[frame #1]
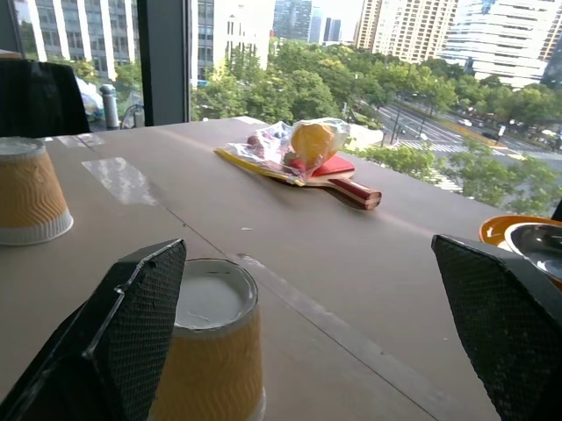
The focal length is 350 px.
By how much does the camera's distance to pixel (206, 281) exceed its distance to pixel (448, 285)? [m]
0.088 meters

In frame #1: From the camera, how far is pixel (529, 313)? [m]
0.064 meters

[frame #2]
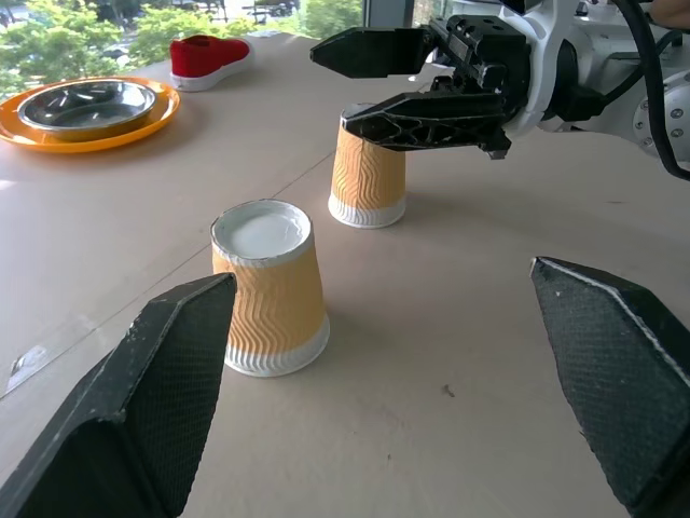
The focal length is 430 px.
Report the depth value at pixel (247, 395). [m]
0.237 meters

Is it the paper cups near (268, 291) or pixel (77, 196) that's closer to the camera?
The paper cups near (268, 291)

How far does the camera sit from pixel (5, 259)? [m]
0.319 meters

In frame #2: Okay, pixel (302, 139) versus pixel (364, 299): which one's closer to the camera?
Pixel (364, 299)

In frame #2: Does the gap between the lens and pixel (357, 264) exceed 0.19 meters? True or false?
True

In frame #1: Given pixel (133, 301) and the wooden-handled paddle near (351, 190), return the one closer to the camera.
Pixel (133, 301)

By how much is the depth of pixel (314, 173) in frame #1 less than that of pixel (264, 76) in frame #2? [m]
0.111 meters

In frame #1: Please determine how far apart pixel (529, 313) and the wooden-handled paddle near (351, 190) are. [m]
0.416 meters

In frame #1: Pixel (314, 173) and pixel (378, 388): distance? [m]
0.345 meters

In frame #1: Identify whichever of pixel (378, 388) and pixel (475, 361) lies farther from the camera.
Pixel (378, 388)

